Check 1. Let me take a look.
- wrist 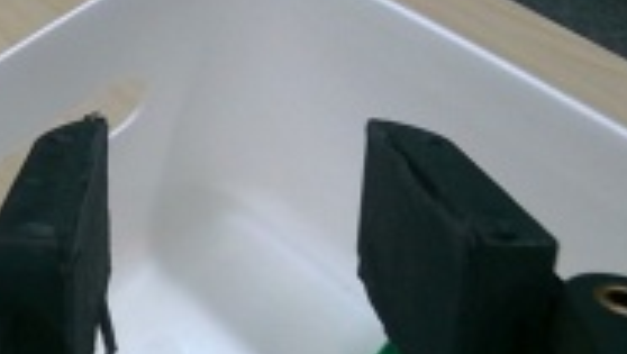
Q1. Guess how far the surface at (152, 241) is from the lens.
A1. 322 millimeters.

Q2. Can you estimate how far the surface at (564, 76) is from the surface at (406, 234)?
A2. 368 millimeters.

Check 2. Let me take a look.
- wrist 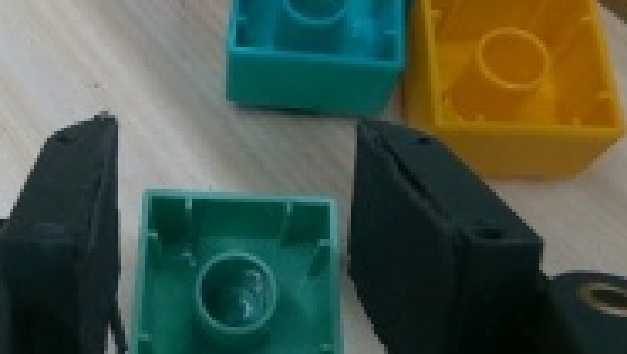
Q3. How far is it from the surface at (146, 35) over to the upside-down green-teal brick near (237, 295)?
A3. 77 millimeters.

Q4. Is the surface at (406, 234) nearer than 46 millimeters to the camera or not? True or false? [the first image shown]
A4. False.

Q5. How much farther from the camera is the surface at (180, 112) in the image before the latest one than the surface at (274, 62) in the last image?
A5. 151 millimeters.

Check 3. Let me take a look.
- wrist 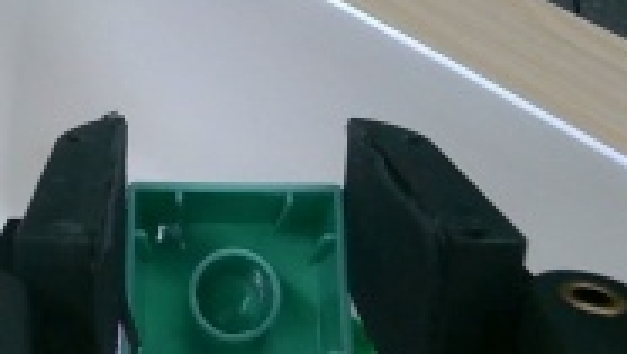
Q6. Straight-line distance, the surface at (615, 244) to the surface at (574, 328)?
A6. 122 millimeters.

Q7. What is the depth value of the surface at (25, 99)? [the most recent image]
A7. 261 millimeters.

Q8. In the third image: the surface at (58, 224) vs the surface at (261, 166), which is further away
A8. The surface at (261, 166).

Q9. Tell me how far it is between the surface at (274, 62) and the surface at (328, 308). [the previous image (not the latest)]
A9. 52 millimeters.

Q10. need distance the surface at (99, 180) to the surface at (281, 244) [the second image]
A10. 34 millimeters.

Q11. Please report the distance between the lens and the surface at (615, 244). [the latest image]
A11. 184 millimeters.

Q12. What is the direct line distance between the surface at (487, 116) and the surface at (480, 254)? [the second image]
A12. 71 millimeters.

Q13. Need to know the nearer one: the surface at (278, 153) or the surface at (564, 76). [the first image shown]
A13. The surface at (278, 153).

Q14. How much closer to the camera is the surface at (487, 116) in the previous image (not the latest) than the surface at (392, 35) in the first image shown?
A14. 90 millimeters.

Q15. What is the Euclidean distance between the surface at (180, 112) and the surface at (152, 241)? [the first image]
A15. 69 millimeters.

